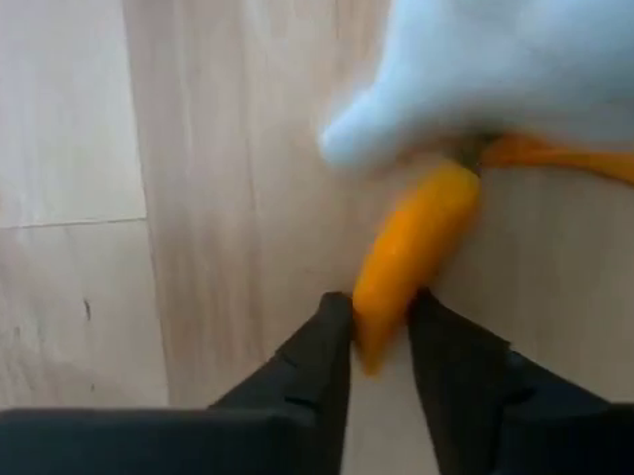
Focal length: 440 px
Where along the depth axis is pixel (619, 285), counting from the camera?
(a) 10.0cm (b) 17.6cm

(a) 10.0cm

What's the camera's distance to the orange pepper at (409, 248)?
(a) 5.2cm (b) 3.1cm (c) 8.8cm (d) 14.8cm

(c) 8.8cm

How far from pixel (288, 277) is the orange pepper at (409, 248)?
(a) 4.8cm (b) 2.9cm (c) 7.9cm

(b) 2.9cm

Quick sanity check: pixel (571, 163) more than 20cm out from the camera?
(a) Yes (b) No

(b) No

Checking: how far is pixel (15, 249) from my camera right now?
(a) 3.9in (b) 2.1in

(a) 3.9in

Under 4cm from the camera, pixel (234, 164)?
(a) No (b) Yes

(a) No

